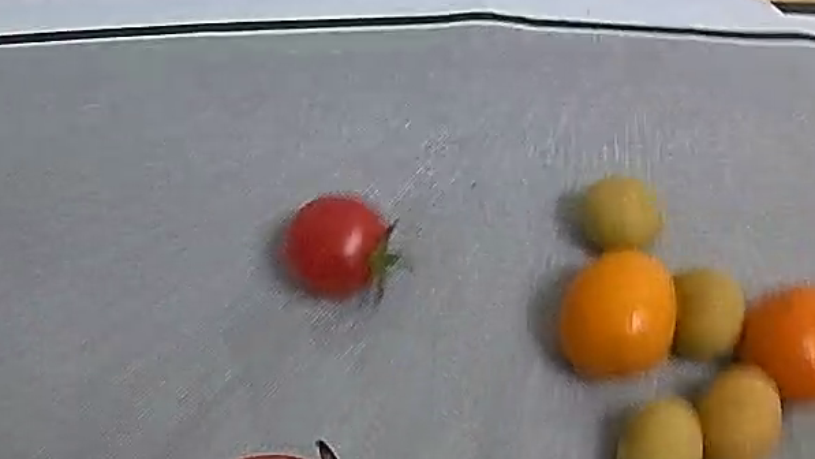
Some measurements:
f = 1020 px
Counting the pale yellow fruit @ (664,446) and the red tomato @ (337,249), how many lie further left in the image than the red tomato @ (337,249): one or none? None.
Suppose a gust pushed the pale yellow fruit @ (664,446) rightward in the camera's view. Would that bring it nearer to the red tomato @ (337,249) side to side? No.
